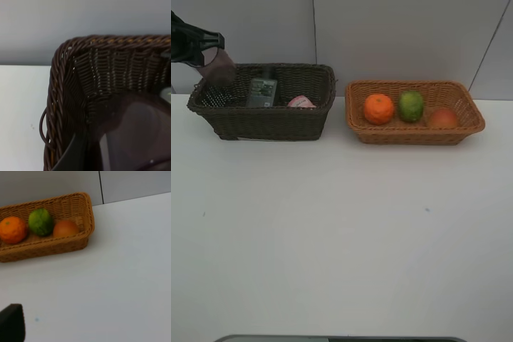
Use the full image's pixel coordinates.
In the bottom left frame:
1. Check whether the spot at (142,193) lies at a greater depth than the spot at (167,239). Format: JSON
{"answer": true}
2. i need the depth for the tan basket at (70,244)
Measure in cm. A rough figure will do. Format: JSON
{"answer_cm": 52}
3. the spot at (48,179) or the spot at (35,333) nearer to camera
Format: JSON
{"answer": "spot at (35,333)"}
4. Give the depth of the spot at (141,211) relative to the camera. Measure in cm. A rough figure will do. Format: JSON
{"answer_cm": 62}
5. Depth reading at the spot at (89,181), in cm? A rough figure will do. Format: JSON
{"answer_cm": 62}
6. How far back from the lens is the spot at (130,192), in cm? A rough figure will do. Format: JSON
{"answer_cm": 66}
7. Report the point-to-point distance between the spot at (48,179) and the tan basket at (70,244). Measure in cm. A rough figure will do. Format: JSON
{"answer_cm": 22}
